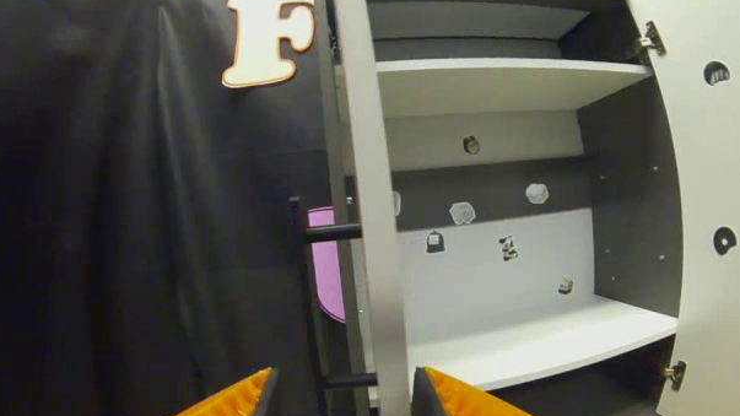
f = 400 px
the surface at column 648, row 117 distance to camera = 488 mm.
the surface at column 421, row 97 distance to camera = 535 mm.
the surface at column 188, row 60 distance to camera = 792 mm.
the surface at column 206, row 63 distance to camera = 793 mm.
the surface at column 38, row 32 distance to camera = 362 mm.
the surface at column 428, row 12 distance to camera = 554 mm.
